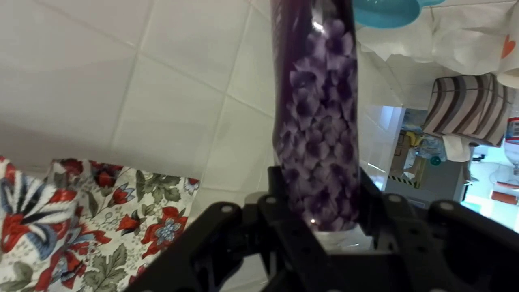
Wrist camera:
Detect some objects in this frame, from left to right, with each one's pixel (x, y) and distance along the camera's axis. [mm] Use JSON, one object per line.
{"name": "floral cloth", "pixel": [91, 226], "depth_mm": 210}
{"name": "white paper towel", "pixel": [468, 39], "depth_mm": 439}
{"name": "striped fabric bag", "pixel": [476, 109], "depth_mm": 583}

